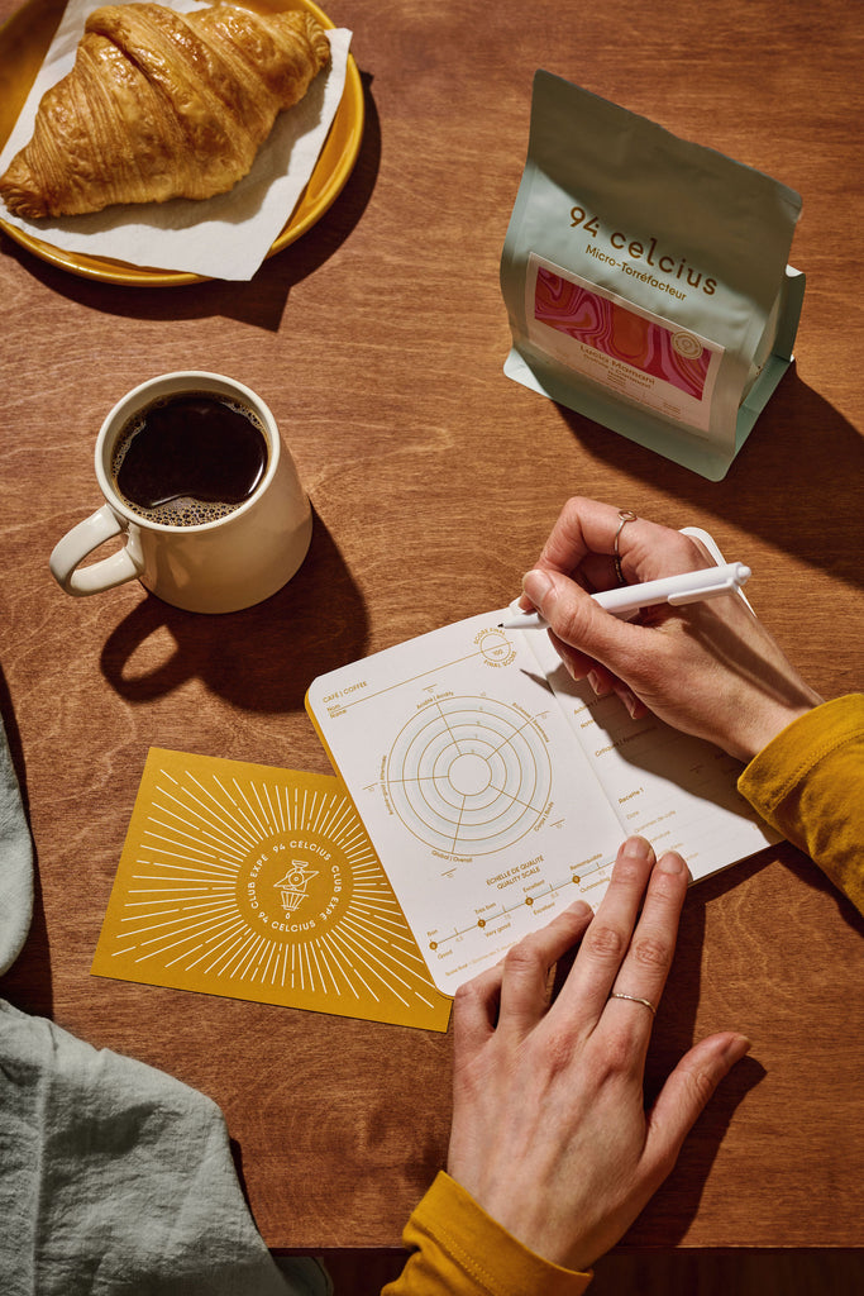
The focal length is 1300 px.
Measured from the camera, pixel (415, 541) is 622 mm away.
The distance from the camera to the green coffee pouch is 560 mm.
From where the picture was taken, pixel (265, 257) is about 662 mm away.
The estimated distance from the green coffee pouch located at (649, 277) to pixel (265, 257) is 210 mm.
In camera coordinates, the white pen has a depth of 558 mm.
